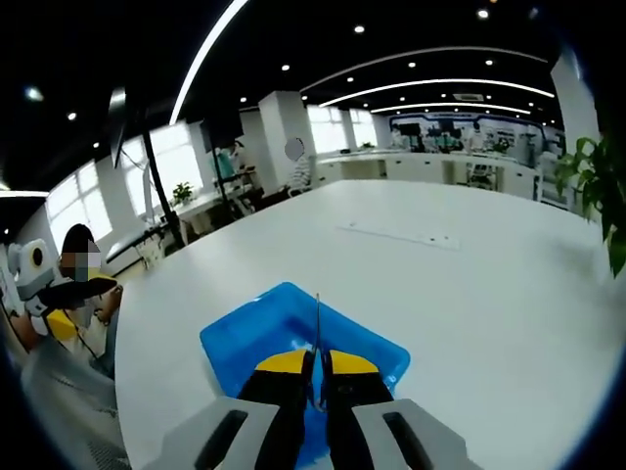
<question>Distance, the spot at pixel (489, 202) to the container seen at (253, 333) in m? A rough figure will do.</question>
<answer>about 0.76 m</answer>
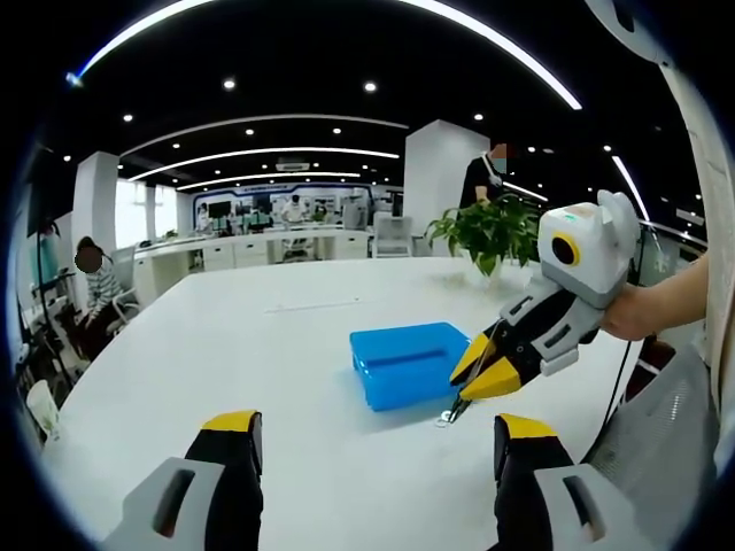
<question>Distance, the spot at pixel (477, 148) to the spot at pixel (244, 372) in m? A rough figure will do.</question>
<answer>about 3.77 m</answer>
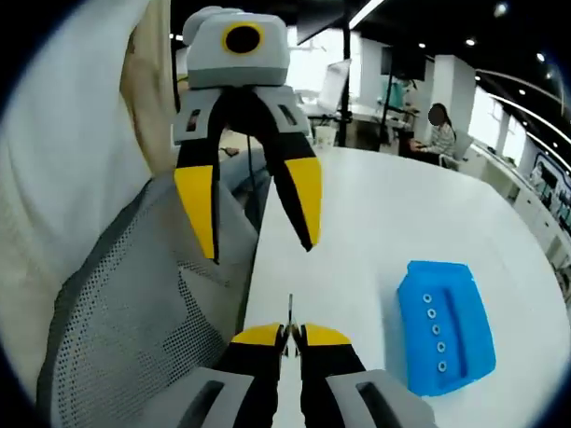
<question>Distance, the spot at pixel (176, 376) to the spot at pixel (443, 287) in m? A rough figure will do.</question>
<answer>about 0.38 m</answer>
